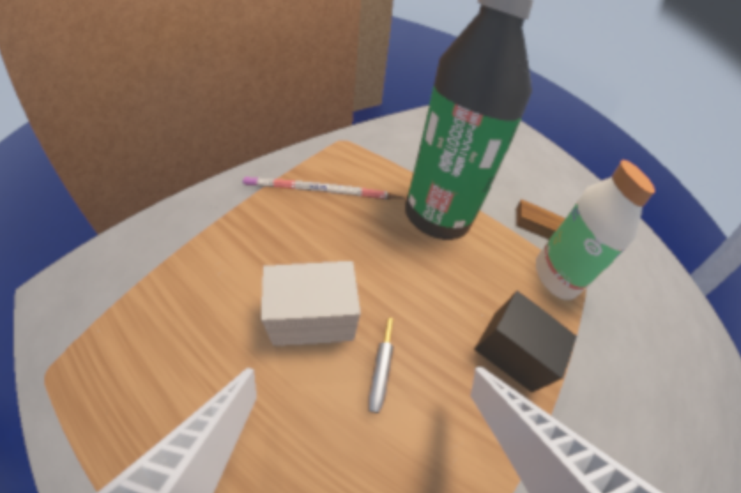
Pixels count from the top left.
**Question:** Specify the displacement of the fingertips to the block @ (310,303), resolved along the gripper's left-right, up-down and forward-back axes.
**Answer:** Should be 27 mm left, 36 mm up and 21 mm forward.

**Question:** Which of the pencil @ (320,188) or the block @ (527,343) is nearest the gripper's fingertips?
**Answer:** The block is the nearer one.

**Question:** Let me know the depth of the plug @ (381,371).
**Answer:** Depth: 156 mm.

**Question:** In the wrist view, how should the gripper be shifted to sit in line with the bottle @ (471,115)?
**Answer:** Jog 59 mm right and 136 mm up.

